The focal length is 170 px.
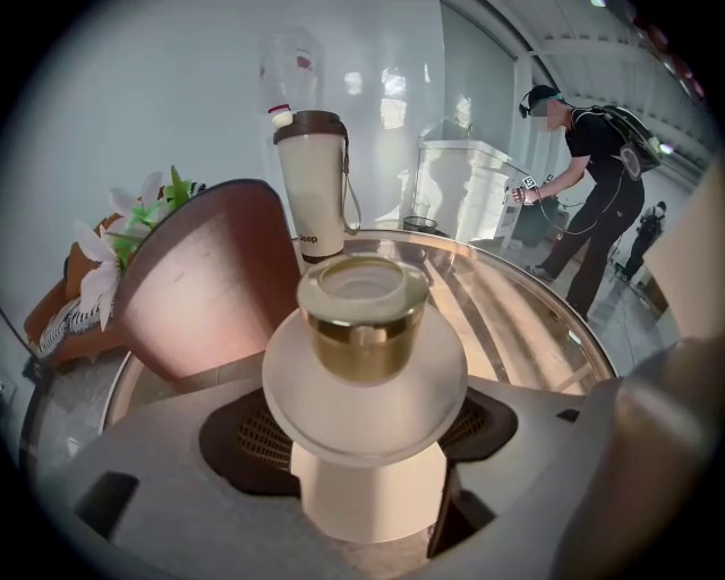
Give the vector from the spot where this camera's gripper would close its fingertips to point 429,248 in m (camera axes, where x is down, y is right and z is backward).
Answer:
(-0.141, 0.137, -0.241)

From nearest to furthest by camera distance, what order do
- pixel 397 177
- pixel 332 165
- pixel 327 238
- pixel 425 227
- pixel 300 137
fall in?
pixel 300 137, pixel 332 165, pixel 327 238, pixel 397 177, pixel 425 227

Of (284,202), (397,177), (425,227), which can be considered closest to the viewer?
(284,202)

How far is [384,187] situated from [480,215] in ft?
2.394

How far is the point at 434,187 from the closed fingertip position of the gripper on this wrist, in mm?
1339

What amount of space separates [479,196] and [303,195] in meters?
1.206

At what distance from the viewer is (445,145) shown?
33.09 inches

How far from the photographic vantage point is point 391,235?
0.367 meters

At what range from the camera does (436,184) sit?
1041 millimetres

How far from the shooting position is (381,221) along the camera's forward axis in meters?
1.305

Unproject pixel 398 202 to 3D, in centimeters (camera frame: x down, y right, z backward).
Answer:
(-69.3, 28.0, -126.4)

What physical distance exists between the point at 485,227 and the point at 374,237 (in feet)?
4.127

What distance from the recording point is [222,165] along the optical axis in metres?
0.669

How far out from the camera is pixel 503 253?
1385mm

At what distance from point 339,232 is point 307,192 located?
0.225ft

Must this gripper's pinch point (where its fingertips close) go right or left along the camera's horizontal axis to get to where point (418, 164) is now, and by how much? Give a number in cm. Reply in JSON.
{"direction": "right", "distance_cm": 41.7}

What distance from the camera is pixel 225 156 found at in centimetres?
65.0

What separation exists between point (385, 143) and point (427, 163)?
0.335 meters

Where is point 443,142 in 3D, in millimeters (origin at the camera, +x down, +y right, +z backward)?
(-952, 520, -842)

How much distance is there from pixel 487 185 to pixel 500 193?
0.229 metres

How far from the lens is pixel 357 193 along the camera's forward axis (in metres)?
1.104

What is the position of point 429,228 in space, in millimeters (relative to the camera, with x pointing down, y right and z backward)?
(-475, 522, -1244)

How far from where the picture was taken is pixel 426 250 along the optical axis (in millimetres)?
354

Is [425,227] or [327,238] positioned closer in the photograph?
[327,238]

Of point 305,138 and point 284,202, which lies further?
point 284,202

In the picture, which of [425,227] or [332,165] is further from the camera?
[425,227]
